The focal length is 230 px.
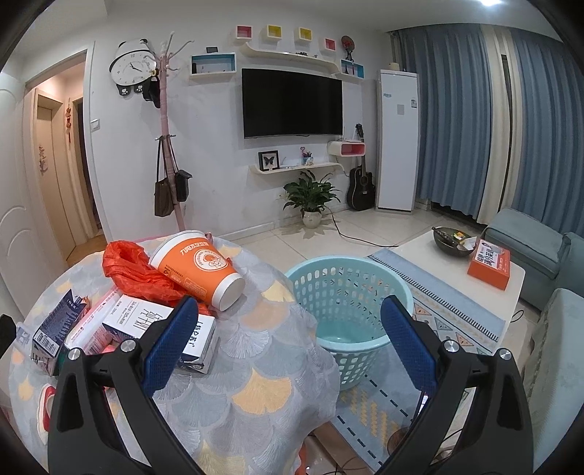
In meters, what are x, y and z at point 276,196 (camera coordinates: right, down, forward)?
(-0.142, -0.396, 2.130)

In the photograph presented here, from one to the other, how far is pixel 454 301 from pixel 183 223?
5.671 feet

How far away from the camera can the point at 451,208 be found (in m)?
2.22

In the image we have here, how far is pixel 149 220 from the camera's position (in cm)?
158.9

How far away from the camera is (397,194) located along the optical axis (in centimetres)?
244.8

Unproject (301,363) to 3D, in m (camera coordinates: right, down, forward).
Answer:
(0.010, 0.131, 0.210)

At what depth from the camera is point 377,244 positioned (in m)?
1.90

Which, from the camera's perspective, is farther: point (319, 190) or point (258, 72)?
point (319, 190)

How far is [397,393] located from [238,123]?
197.7cm

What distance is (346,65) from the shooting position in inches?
74.35

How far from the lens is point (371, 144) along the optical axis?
249.7 cm

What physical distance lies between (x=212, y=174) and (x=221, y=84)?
786 mm

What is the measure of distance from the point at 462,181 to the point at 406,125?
91.3 cm

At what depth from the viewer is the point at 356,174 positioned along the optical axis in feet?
8.15

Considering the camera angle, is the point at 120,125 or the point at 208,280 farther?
the point at 120,125

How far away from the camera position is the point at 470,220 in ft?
6.87

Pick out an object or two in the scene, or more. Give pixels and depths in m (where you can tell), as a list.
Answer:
- carton (138, 315): 0.196 m
- grey sofa (540, 251)
- white coffee table (464, 270): 0.815 m
- orange cup (199, 269): 0.256 m
- light-blue basket (350, 292): 0.542 m

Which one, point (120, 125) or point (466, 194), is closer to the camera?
point (120, 125)
